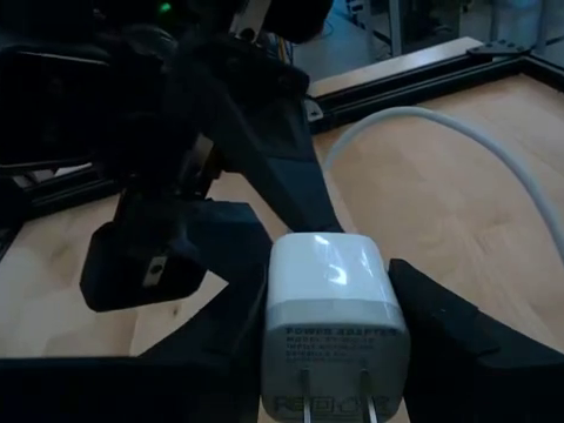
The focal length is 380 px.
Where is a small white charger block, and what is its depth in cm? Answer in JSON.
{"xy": [336, 333], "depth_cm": 7.5}
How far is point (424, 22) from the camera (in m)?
2.864
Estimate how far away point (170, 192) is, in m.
0.167
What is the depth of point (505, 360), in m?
0.056
